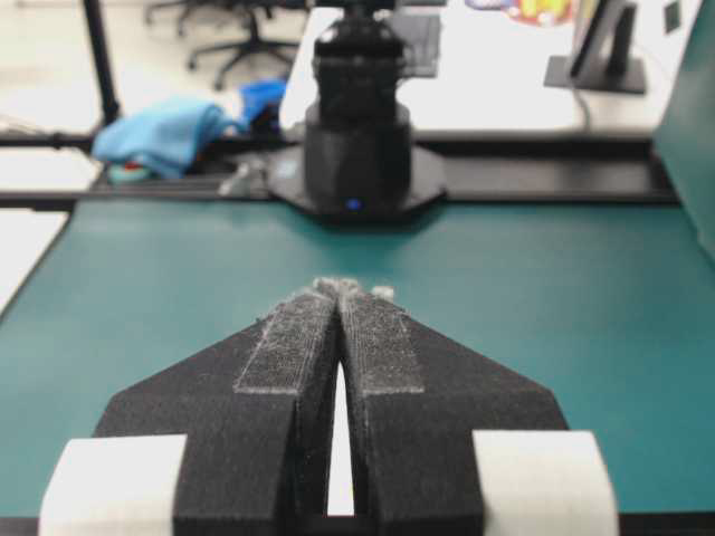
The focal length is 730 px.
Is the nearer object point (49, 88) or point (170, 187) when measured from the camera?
point (170, 187)

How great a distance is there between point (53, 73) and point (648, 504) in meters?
3.234

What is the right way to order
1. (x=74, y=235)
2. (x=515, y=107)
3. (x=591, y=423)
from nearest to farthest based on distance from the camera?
(x=591, y=423), (x=74, y=235), (x=515, y=107)

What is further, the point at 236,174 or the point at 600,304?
the point at 236,174

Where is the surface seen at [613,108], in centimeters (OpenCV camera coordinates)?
(36.7, -23.9, 102.0)

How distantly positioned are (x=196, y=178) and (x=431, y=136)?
1.003 ft

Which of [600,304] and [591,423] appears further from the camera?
[600,304]

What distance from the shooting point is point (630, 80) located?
1112 mm

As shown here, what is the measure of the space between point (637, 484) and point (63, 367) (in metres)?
0.443

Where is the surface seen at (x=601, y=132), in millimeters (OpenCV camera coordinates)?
(324, -191, 946)

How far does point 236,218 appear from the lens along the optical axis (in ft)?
2.648

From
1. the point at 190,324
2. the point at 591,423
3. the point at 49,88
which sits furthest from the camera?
the point at 49,88

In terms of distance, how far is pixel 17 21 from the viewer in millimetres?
3929

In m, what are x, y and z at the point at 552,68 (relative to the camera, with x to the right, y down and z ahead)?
(0.321, -0.339, 1.171)

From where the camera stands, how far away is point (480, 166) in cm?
90.1

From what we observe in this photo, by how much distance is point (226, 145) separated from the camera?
933 millimetres

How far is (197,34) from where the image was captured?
11.617 feet

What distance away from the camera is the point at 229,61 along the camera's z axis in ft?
9.872

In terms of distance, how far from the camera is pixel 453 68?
117.2 cm

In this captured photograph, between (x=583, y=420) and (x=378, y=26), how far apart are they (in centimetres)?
37.2

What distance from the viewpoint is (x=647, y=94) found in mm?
1065

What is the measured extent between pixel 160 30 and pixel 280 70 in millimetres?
926

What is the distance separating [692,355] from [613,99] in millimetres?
567
